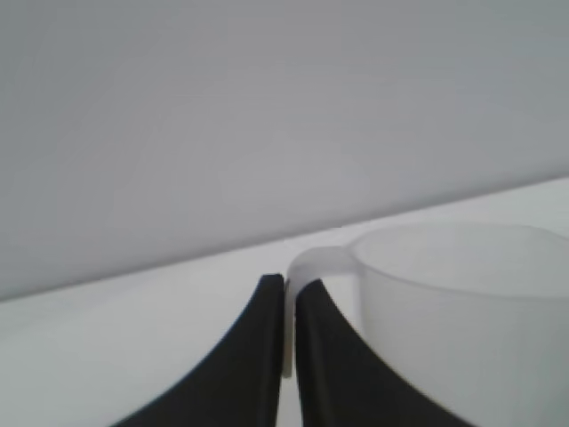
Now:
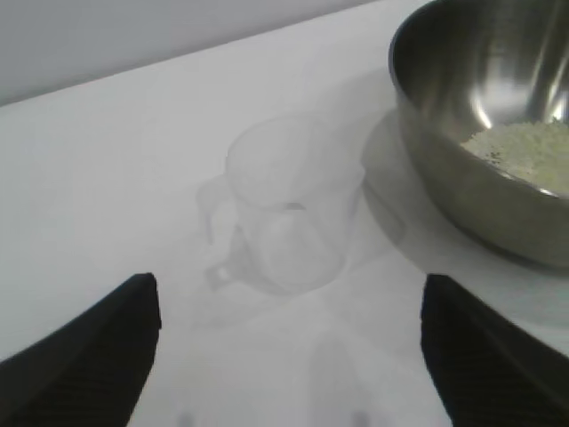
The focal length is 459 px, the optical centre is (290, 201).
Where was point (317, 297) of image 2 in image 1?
out of view
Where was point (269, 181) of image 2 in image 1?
out of view
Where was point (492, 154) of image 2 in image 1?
out of view
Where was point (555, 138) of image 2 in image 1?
out of view
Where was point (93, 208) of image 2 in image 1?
out of view
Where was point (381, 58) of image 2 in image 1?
out of view
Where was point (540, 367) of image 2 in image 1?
on the gripper
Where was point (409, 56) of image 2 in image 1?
out of view
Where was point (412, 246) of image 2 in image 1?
out of view
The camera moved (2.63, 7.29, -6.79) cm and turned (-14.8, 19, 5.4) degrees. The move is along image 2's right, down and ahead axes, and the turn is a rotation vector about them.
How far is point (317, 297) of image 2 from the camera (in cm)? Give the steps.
In image 1: out of view, so can't triangulate
Depth by eye ≈ 26.0 cm
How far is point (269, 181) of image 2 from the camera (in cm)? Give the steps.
In image 1: out of view, so can't triangulate
Depth by eye ≈ 31.8 cm
